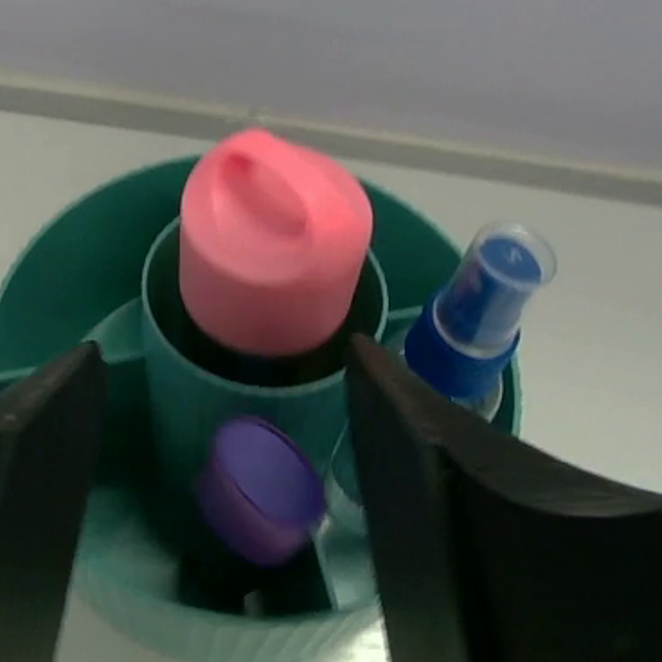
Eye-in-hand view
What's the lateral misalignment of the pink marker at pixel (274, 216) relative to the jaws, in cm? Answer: Right 1.1 centimetres
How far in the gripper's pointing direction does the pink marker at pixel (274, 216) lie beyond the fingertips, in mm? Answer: 23 millimetres
